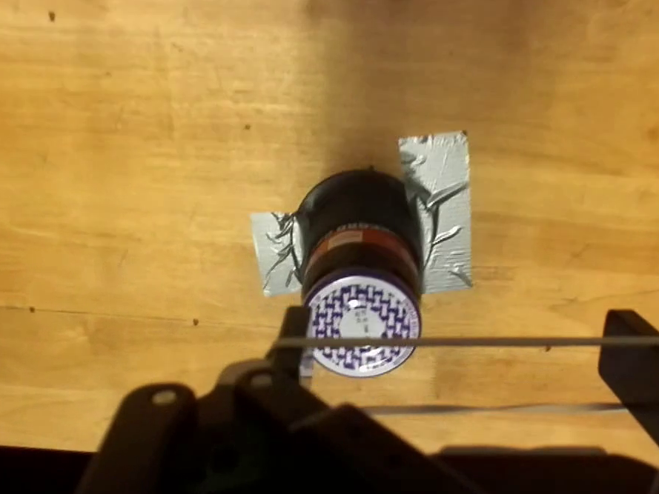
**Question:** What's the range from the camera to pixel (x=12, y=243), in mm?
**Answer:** 442 mm

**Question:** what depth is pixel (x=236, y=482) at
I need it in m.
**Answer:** 0.112 m

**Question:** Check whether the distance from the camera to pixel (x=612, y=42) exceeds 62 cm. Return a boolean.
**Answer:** False

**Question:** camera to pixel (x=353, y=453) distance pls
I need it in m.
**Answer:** 0.085 m

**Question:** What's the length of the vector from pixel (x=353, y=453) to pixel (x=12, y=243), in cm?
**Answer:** 43.9 cm

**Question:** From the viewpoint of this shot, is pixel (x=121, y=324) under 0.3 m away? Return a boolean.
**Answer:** False

